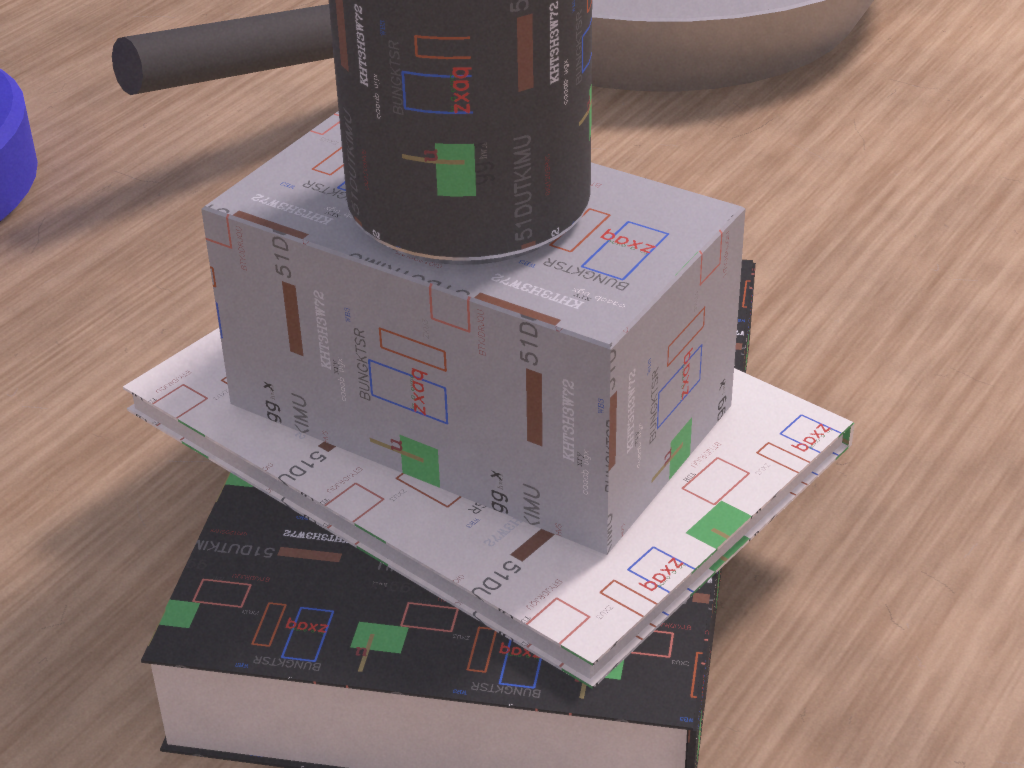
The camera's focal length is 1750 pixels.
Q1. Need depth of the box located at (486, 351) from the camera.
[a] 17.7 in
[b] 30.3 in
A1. a

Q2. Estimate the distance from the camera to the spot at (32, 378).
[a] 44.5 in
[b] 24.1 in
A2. b

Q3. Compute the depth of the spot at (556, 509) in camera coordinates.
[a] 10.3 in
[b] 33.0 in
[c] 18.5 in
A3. c

